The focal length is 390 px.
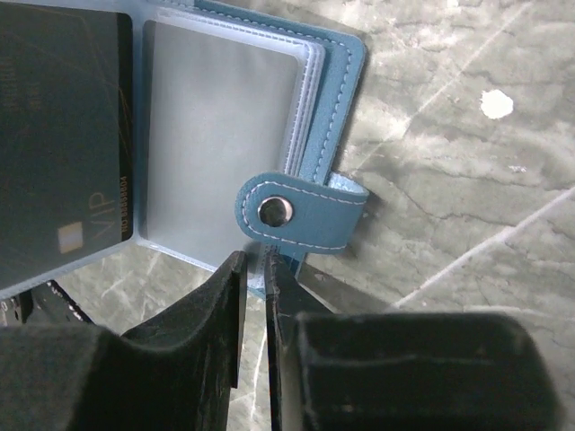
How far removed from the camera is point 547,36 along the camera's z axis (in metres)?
0.091

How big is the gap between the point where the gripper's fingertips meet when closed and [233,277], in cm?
2.9

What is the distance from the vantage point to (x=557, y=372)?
0.357 feet

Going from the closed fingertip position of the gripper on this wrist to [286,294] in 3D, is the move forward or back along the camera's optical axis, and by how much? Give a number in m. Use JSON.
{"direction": "back", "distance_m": 0.048}

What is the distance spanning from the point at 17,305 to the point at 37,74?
297 millimetres

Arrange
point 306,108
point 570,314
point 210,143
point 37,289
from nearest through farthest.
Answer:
point 570,314, point 306,108, point 210,143, point 37,289

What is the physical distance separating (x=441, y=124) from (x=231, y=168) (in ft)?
0.244

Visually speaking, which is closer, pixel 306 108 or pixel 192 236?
pixel 306 108

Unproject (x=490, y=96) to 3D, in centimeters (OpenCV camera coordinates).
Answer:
(5.1, -3.0, 10.0)

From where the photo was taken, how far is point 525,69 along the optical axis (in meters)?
0.094

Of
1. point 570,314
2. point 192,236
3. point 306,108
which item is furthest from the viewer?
point 192,236

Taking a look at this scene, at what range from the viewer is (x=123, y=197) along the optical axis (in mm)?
154

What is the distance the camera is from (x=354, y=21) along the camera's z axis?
0.373 feet

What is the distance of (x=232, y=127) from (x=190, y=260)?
7.0 cm

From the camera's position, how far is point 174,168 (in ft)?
0.509

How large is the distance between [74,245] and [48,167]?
1.37 inches

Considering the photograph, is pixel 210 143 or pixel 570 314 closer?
pixel 570 314

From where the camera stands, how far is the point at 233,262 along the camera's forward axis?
0.448ft

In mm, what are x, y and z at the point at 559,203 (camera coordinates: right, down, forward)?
(67, -3, 98)

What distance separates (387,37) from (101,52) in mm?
89

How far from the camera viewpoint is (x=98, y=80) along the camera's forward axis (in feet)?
0.410

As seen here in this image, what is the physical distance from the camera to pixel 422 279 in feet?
0.405

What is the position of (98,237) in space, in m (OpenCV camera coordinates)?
(-0.076, 0.009, 0.153)

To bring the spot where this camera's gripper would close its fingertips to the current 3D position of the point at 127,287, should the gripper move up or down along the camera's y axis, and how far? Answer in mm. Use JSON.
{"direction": "down", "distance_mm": 26}

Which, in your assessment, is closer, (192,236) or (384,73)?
(384,73)

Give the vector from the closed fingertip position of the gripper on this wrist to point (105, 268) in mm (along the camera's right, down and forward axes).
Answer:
(-102, 15, 90)

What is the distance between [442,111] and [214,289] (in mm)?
78
